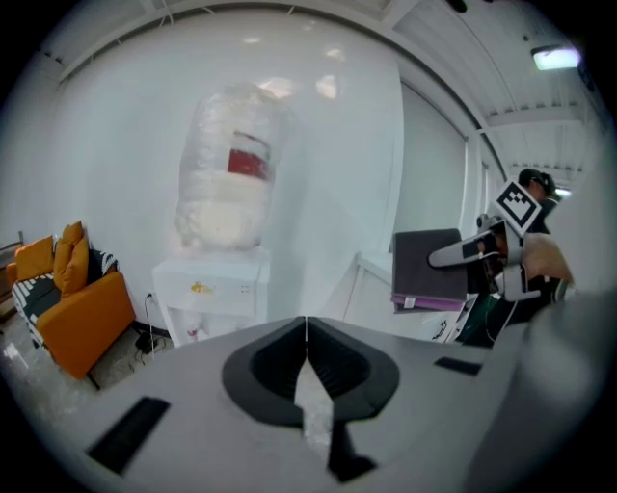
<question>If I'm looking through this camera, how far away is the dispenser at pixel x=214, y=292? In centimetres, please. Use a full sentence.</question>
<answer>From the viewpoint of this photo, the dispenser at pixel x=214, y=292 is 28.4 cm away.</answer>
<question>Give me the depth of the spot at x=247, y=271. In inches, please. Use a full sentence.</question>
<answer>The camera sees the spot at x=247, y=271 at a depth of 13.0 in.</answer>
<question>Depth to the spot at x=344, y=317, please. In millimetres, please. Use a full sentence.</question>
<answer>From where the picture was taken, the spot at x=344, y=317 is about 959 mm away.</answer>
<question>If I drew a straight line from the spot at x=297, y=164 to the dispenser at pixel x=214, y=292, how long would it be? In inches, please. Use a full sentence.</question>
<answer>Between the spot at x=297, y=164 and the dispenser at pixel x=214, y=292, the distance is 26.1 in.</answer>
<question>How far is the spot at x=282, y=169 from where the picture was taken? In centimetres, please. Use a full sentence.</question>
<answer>The depth of the spot at x=282, y=169 is 66.1 cm.</answer>
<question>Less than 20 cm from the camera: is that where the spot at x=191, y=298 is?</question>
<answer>no</answer>
